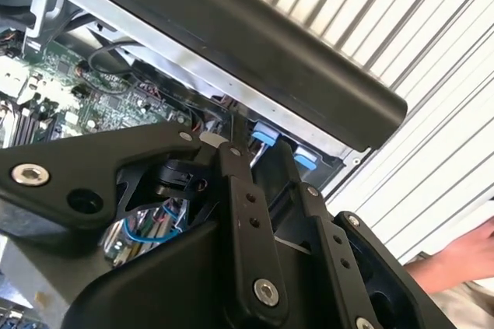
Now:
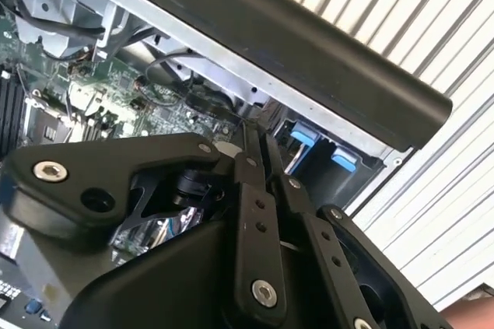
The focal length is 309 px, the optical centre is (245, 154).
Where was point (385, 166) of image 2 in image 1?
[345, 165]
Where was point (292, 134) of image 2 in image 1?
[254, 134]
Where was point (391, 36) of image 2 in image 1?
[346, 26]
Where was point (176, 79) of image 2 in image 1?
[125, 65]
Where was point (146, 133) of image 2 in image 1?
[93, 123]
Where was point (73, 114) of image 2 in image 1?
[2, 102]
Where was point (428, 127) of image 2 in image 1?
[385, 129]
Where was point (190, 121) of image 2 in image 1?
[142, 110]
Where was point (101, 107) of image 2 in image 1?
[37, 94]
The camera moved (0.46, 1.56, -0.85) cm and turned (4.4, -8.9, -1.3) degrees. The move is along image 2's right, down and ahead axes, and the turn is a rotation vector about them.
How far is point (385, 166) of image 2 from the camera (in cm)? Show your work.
In image 1: (345, 165)
Lens distortion: small
With the camera's turn undone = (345, 165) rotated by (-4.4, 8.9, 1.3) degrees = (402, 193)
Parallax in y = 193 − 166 = 27 px
Pixels from centre = 193 − 154 = 39 px
Depth = (focal length × move down − pixels from centre × move ahead) ÷ parallax = (309 × 1.56 − 39 × (-0.85)) ÷ 27 = (482.04 − (-33.15)) ÷ 27 = 515.19 ÷ 27 = 19.1 cm
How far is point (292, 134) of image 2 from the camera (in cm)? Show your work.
In image 1: (254, 134)
Lens distortion: small
With the camera's turn undone = (254, 134) rotated by (-4.4, 8.9, 1.3) degrees = (303, 158)
Parallax in y = 158 − 134 = 24 px
Pixels from centre = 158 − 154 = 4 px
Depth = (focal length × move down − pixels from centre × move ahead) ÷ parallax = (309 × 1.56 − 4 × (-0.85)) ÷ 24 = (482.04 − (-3.4)) ÷ 24 = 485.44 ÷ 24 = 20.2 cm
